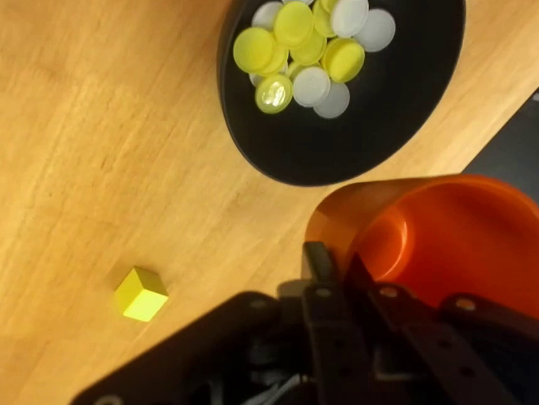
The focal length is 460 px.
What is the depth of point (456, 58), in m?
0.313
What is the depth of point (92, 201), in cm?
36.8
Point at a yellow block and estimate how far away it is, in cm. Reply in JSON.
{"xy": [139, 296], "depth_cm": 41.1}
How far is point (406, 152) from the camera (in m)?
0.448
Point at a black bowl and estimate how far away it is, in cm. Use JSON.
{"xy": [307, 150], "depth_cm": 37.3}
